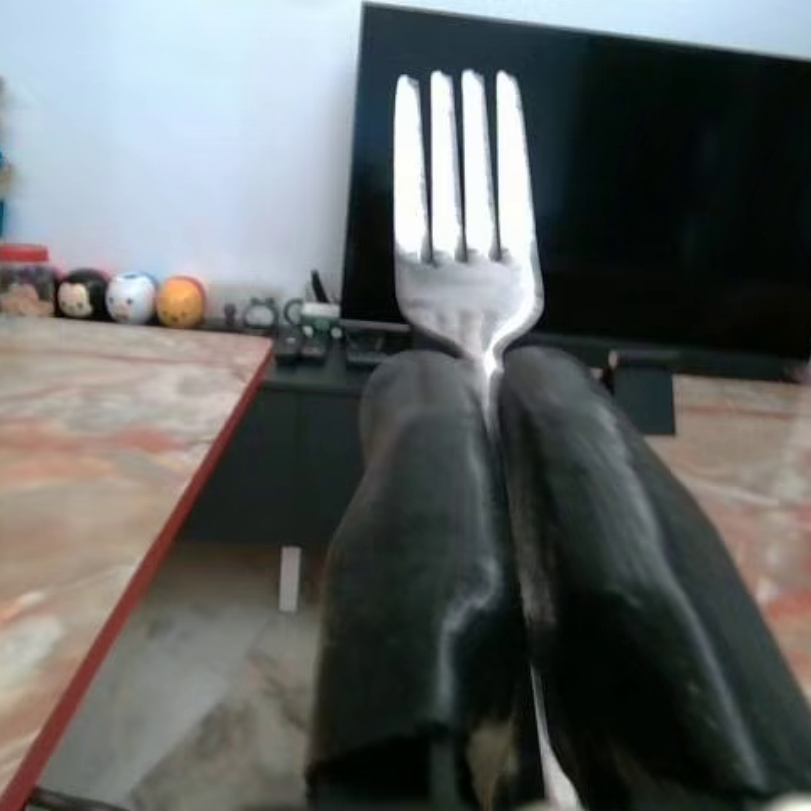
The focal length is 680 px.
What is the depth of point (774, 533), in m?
0.481
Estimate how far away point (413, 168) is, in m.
0.130
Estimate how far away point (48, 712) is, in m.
0.276
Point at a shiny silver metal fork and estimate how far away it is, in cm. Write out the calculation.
Position in the image: (470, 286)
Opposite edges: (396, 250), (536, 246)
Span in the image = √((536 − 396)² + (250 − 246)²) = 140 px
True span ≈ 2.4 cm
Depth = focal length × true span ÷ span in the image = 680 × 2.4 ÷ 140 = 11.7 cm
